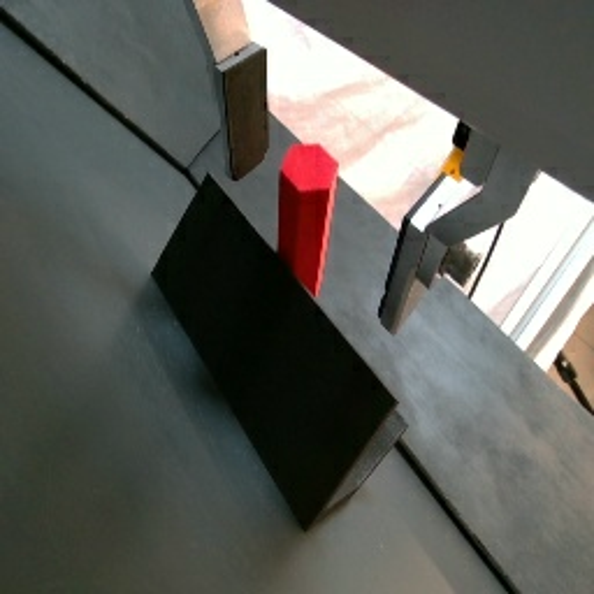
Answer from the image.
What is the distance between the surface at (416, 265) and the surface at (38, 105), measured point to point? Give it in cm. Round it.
~25 centimeters
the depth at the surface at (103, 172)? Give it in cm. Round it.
~24 centimeters
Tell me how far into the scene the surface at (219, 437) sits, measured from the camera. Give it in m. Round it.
~0.13 meters
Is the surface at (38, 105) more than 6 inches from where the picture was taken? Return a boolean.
true
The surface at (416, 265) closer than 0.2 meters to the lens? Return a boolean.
true
